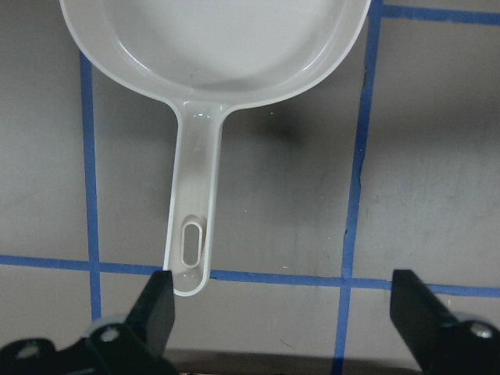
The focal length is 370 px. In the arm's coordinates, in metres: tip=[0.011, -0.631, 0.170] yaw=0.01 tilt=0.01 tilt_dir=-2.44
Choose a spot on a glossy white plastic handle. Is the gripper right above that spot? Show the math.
Glossy white plastic handle: at (188, 249)
Going straight down, the gripper lands at: (275, 188)
Offset right in the picture ≈ -0.064 m
Offset up in the picture ≈ -0.027 m
Picture right, in the arm's axes = (cos(yaw), sin(yaw)) = (cos(0.01), sin(0.01)) = (1.000, 0.010)
Picture up, in the arm's axes = (-sin(yaw), cos(yaw)) = (-0.010, 1.000)
Move = offset right × picture right + offset up × picture up = -0.064 × (1.000, 0.010) + (-0.027) × (-0.010, 1.000) = (-0.064, -0.028) m
Goal = tip + move = (0.011, -0.631) + (-0.064, -0.028) = (-0.053, -0.659) m
Length of the move = √((-0.064)² + (-0.028)²) = 0.070 m
Lined up (within 0.02 m)? 0.070 ≥ 0.02, so no
